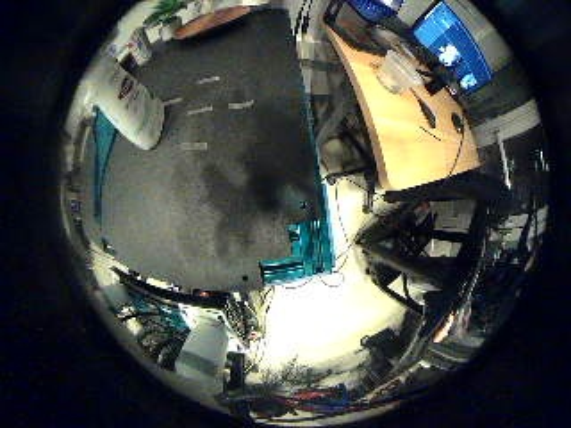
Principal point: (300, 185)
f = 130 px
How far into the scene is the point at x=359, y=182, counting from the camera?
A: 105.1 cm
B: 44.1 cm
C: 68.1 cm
A
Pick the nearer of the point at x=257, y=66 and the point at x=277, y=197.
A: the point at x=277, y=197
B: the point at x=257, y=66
A
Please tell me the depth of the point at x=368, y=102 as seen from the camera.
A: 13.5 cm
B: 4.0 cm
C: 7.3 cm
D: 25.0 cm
D
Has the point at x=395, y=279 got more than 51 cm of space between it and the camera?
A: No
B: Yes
B
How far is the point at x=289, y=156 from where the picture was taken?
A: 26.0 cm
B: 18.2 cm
B
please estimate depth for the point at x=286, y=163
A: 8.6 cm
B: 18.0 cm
B
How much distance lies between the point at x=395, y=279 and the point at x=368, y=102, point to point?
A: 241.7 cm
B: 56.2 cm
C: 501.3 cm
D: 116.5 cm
D
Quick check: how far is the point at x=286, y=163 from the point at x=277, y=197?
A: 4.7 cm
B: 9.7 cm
A
